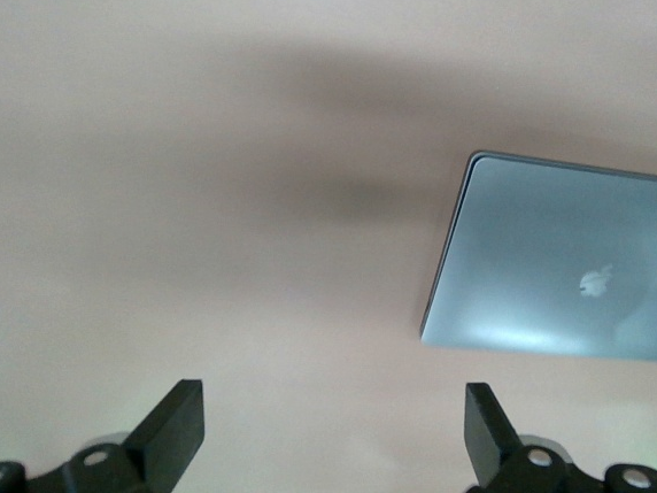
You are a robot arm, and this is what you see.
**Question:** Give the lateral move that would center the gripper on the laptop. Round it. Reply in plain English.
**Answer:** The left-right offset of the laptop with respect to the end effector is 21 cm to the right.

